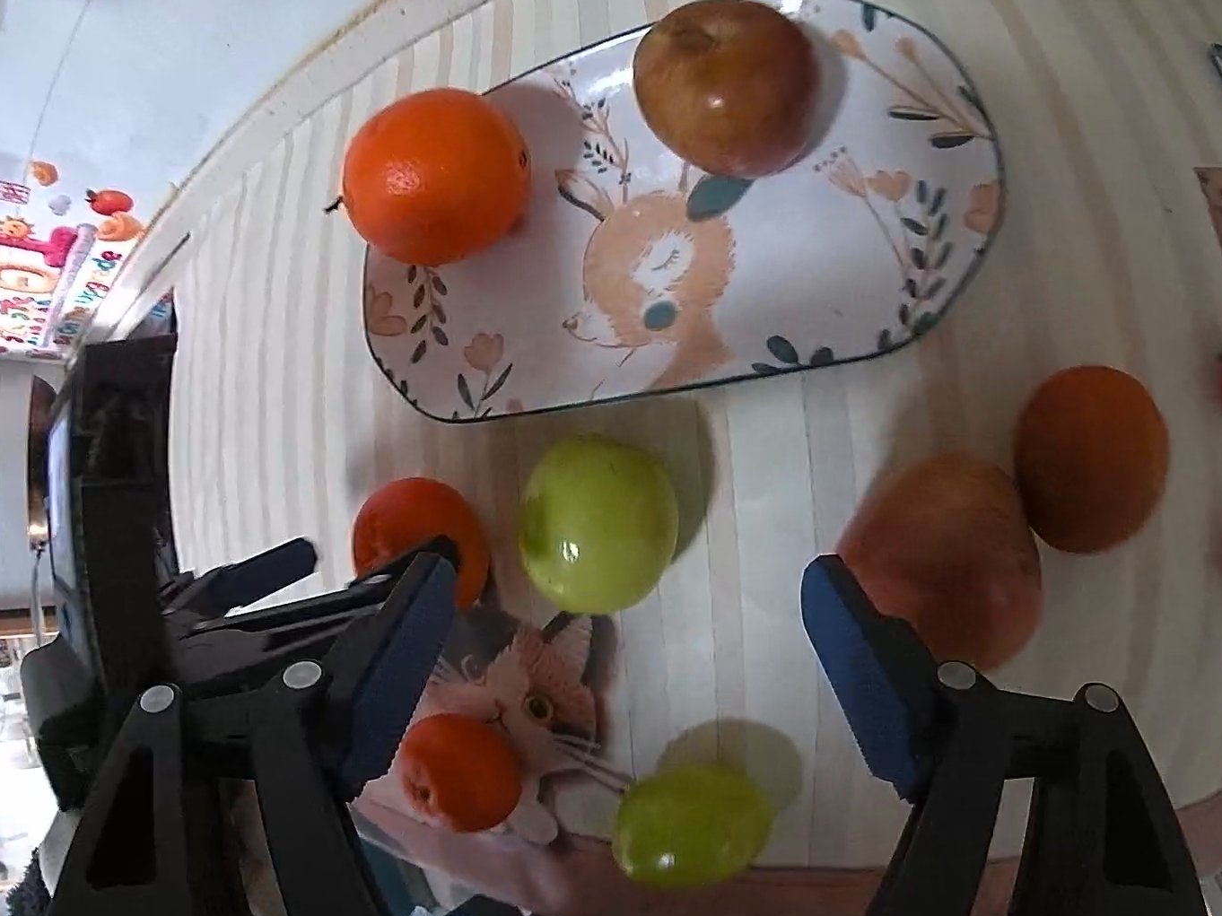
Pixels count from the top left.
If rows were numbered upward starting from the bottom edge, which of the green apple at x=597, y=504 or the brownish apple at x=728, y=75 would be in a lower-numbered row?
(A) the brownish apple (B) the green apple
B
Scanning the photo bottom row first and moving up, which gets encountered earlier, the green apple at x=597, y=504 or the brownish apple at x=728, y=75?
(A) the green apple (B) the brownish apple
A
